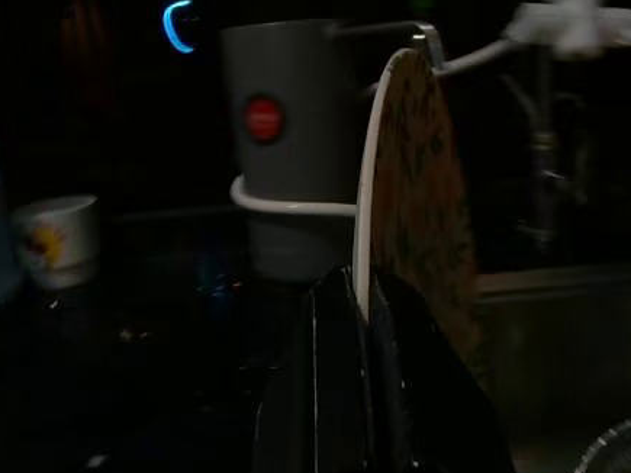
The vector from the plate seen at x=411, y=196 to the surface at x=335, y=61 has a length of 34.8 centimeters.
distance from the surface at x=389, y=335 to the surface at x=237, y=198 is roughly 47.7 centimeters
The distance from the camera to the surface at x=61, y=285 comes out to 58.2 centimeters.
